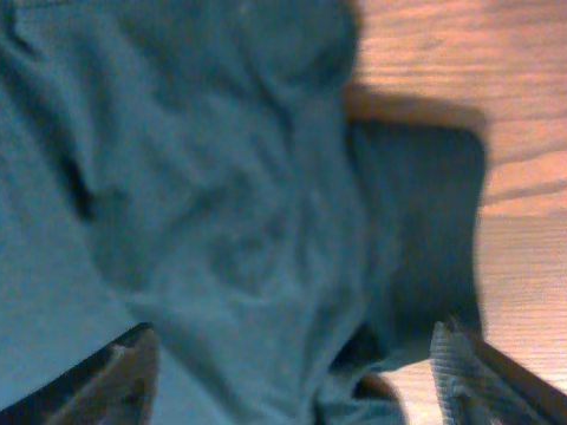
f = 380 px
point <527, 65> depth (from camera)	21.0 centimeters.
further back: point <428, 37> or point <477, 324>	Point <477, 324>.
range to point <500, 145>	22.7 centimeters.
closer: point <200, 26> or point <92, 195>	Point <200, 26>.
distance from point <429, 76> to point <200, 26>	13.3 centimeters.
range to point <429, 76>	21.6 centimeters.
